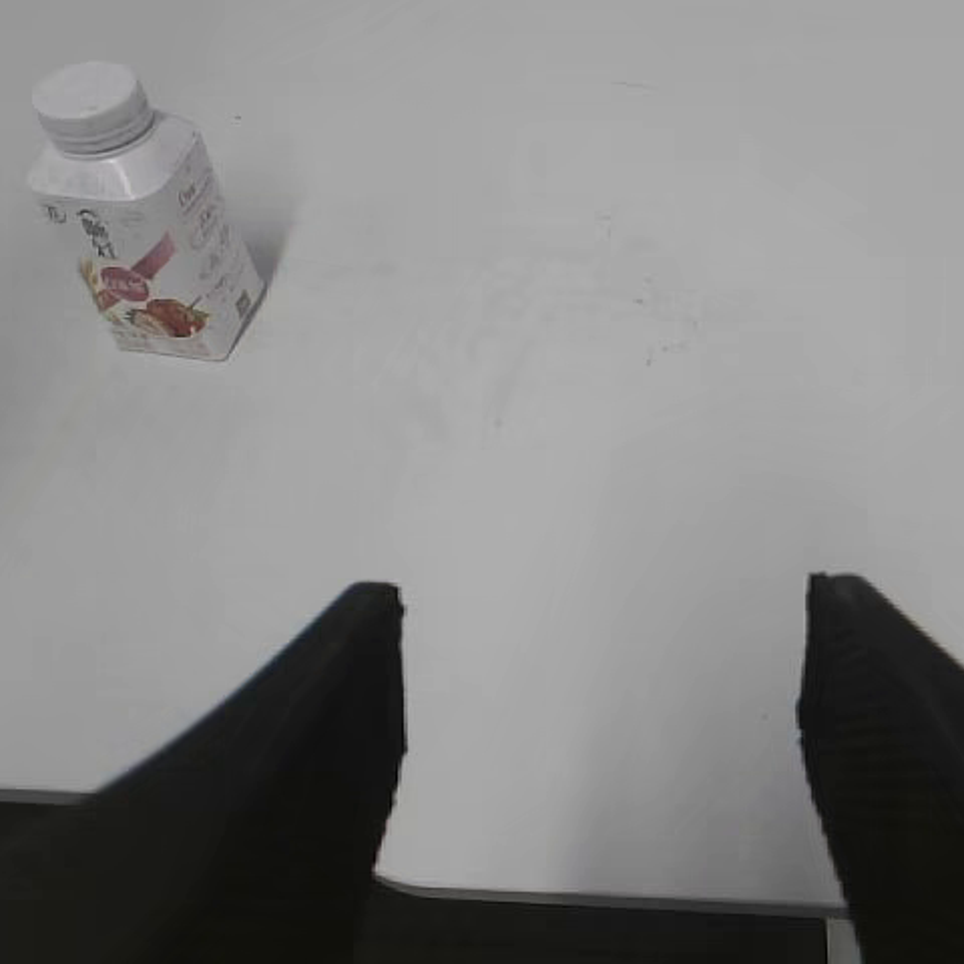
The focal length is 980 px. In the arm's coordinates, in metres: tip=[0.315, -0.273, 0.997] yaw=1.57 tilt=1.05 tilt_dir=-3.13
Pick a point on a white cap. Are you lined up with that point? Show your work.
White cap: at (91, 105)
Going straight down, the gripper lands at: (614, 960)
Gap right in the image ≈ -0.189 m
Gap up in the image ≈ 0.276 m
Image right, in the arm's axes = (cos(yaw), sin(yaw)) = (cos(1.57), sin(1.57)) = (0.001, 1.000)
Image up, in the arm's axes = (-sin(yaw), cos(yaw)) = (-1.000, 0.001)
Move = gap right · image right + gap up · image up = -0.189 · (0.001, 1.000) + 0.276 · (-1.000, 0.001) = (-0.276, -0.189) m
Goal = tip + move = (0.315, -0.273) + (-0.276, -0.189) = (0.039, -0.462) m
Distance to move = √((-0.276)² + (-0.189)²) = 0.335 m
Lined up (within 0.02 m)? 0.335 ≥ 0.02, so no
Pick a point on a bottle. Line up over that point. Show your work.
Bottle: at (121, 179)
Going straight down, the gripper lands at: (614, 960)
Gap right in the image ≈ -0.184 m
Gap up in the image ≈ 0.264 m
Image right, in the arm's axes = (cos(yaw), sin(yaw)) = (cos(1.57), sin(1.57)) = (0.001, 1.000)
Image up, in the arm's axes = (-sin(yaw), cos(yaw)) = (-1.000, 0.001)
Move = gap right · image right + gap up · image up = -0.184 · (0.001, 1.000) + 0.264 · (-1.000, 0.001) = (-0.264, -0.184) m
Goal = tip + move = (0.315, -0.273) + (-0.264, -0.184) = (0.051, -0.457) m
Distance to move = √((-0.264)² + (-0.184)²) = 0.322 m
Lined up to begin with (within 0.02 m)? 0.322 ≥ 0.02, so no
